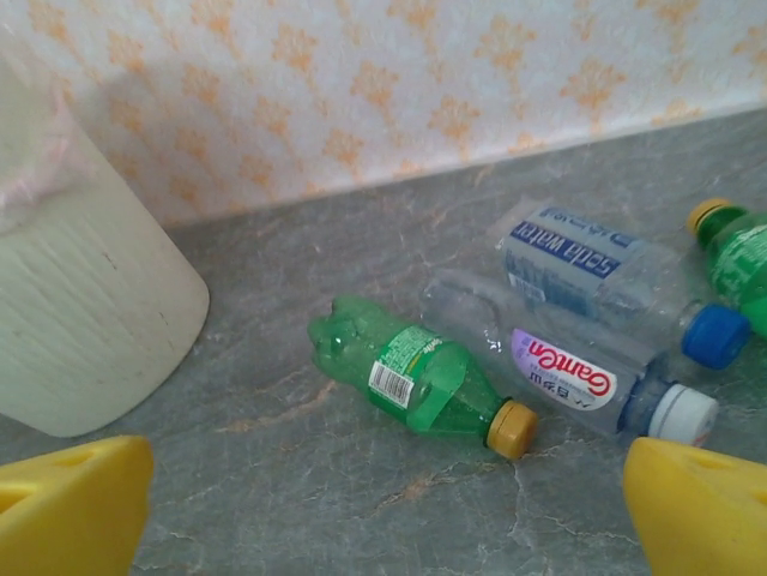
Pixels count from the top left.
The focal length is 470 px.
Prompt: Should someone behind the camera, looking the same way, grab the small bottle at [616, 279] with their right or left hand to avoid reaching across their body?
Response: right

Prompt: Where, left or right, would the small bottle at [616, 279] be in a top-bottom flipped copy of the picture?
Response: right

Prompt: To keep clear of the green bottle at [731, 233], which way should the gripper head, right or left, from the camera's view?
Response: left

